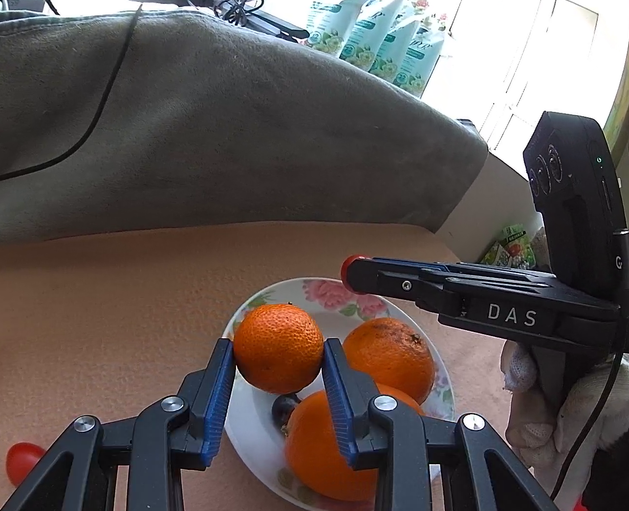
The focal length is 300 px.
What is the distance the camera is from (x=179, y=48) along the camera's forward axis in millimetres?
154

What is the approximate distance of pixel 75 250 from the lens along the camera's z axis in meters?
0.192

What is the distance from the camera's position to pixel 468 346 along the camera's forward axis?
300 mm

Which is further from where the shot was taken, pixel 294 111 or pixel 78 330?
pixel 294 111

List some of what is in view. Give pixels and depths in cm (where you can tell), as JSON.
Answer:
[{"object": "red cherry tomato", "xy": [22, 460]}, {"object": "black cable", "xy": [25, 172]}, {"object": "grey blanket roll", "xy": [187, 131], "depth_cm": 18.4}, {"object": "peach cloth", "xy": [89, 297], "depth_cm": 17.5}, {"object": "floral plate", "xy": [320, 289], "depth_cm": 24.2}]

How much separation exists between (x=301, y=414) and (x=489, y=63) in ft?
6.403

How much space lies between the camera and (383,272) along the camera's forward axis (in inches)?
6.30

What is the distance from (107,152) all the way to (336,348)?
192 mm

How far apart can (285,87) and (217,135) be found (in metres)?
0.065

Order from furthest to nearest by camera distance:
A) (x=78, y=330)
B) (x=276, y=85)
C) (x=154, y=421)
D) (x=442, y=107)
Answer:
1. (x=442, y=107)
2. (x=276, y=85)
3. (x=78, y=330)
4. (x=154, y=421)

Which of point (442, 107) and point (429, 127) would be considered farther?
point (442, 107)

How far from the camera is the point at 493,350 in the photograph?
314mm

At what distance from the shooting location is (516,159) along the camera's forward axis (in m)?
1.688

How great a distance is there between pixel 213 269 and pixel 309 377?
164 mm

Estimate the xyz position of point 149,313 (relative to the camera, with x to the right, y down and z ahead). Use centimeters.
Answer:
(-11.8, 4.1, 19.1)

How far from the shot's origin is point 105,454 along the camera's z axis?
5.3 centimetres

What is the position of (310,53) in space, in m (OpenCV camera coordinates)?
(0.001, -0.169, 0.210)

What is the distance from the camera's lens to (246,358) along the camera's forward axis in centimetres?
10.4
